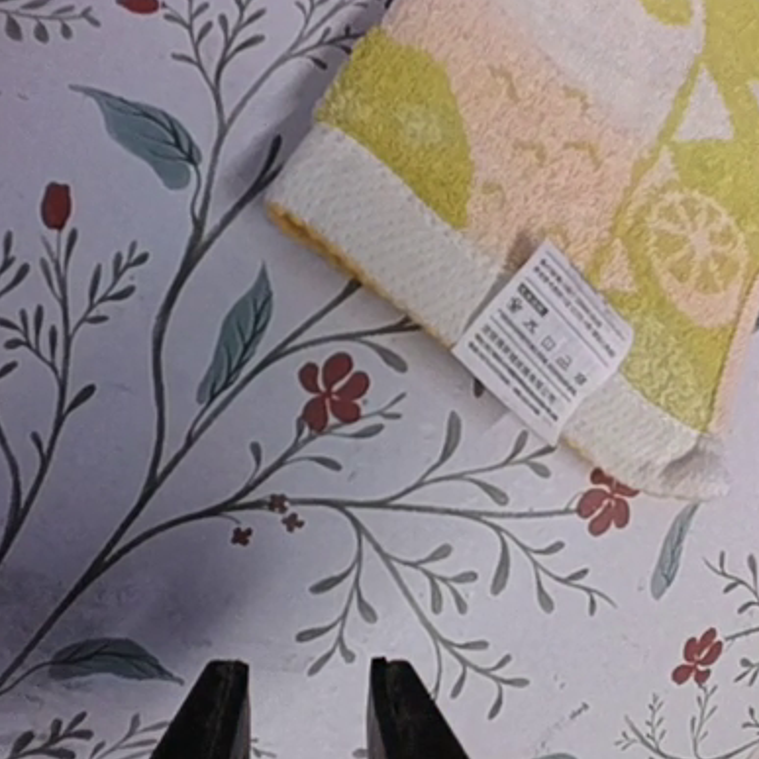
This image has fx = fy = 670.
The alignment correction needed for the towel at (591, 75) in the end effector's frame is 0.069 m to the right and 0.086 m up.
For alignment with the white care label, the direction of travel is right.
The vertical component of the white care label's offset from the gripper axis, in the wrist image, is 0.033 m up.
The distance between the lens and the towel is 0.144 m.
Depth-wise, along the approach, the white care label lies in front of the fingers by 0.055 m.
